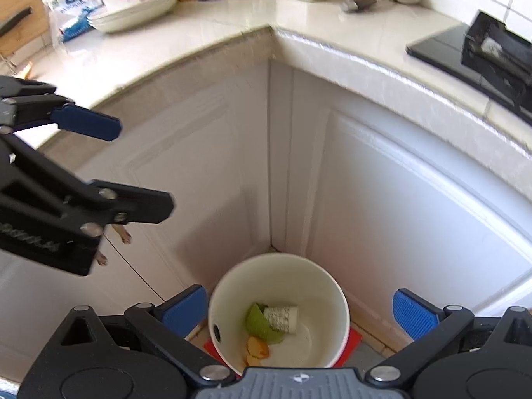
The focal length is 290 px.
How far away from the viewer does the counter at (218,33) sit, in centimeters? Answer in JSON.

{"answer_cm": 30.4}

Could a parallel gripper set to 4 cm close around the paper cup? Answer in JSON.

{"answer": false}

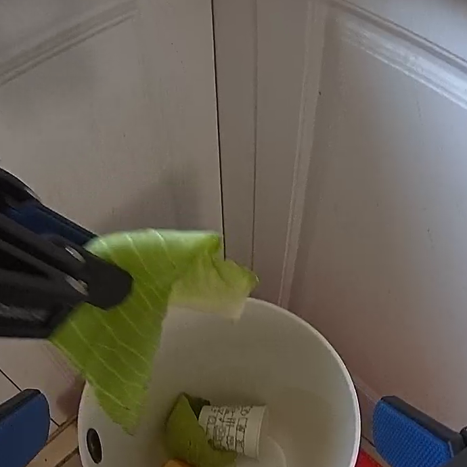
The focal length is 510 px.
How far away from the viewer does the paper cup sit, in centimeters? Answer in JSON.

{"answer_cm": 59.1}

